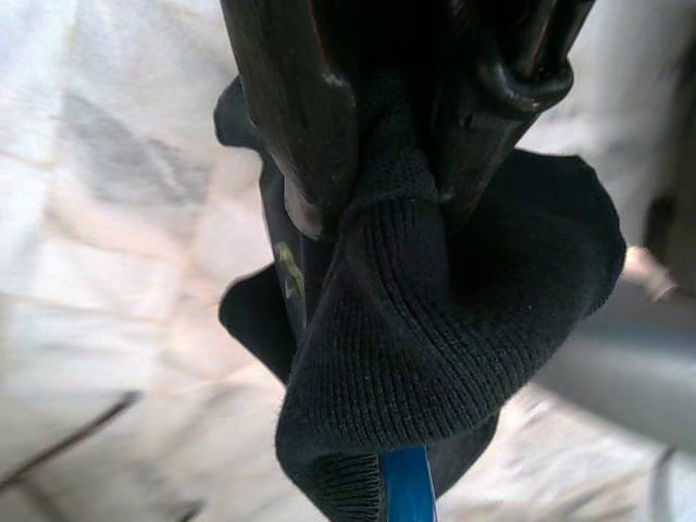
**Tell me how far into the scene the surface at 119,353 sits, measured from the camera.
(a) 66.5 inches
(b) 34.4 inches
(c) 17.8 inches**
(b) 34.4 inches

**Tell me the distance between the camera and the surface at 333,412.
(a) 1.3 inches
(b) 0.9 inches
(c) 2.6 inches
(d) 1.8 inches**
(c) 2.6 inches

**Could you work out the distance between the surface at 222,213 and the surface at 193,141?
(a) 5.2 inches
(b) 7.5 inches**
(a) 5.2 inches

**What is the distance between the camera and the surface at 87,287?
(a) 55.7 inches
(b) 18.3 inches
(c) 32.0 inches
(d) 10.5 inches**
(c) 32.0 inches

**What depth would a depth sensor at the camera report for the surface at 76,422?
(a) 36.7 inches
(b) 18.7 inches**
(a) 36.7 inches

